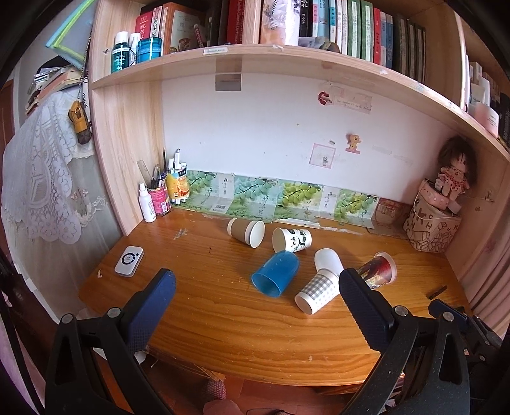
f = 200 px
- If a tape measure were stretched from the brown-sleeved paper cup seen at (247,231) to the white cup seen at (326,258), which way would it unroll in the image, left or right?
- right
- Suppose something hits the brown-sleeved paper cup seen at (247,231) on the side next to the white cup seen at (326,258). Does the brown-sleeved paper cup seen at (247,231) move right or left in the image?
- left
